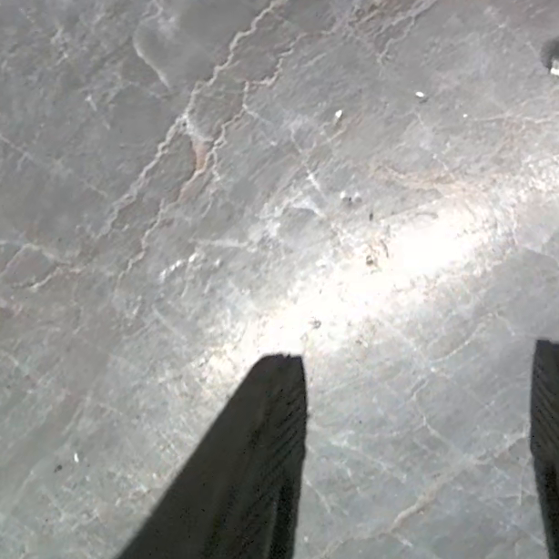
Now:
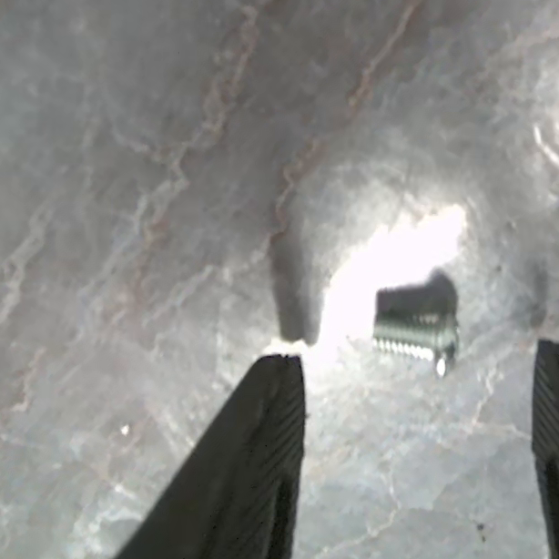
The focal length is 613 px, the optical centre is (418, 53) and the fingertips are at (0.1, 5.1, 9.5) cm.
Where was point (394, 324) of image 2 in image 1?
out of view
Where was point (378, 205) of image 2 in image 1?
out of view
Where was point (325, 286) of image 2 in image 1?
[522, 24]
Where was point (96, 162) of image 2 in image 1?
out of view
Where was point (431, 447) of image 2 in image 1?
out of view
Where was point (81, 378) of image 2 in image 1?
[321, 65]
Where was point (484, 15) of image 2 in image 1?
out of view
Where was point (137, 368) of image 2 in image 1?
[366, 66]
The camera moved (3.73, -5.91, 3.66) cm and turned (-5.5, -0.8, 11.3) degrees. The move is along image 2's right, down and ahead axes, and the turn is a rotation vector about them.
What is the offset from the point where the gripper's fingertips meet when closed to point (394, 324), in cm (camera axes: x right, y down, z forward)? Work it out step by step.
In image 1: out of view, so can't triangulate
Depth: about 10.3 cm
Right of the camera: about -0.4 cm
Down from the camera: about 4.2 cm
Offset = (right, down, depth) - fingertips = (-0.4, 4.2, 10.3) - (0.1, 5.1, 9.5) = (-0.5, -0.9, 0.8) cm
Is that point where the fingertips would close? maybe
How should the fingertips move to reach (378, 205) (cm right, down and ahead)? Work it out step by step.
In image 1: out of view, so can't triangulate
Depth: about 9.4 cm
Right of the camera = (x - centre x) * depth / focal length = (378 - 418) * 9.4 / 613 = -0.6 cm
Down from the camera = (y - centre y) * depth / focal length = (205 - 53) * 9.4 / 613 = 2.3 cm
Offset = (right, down, depth) - fingertips = (-0.6, 2.3, 9.4) - (0.1, 5.1, 9.5) = (-0.7, -2.8, -0.1) cm
Is that point where the fingertips would close? no
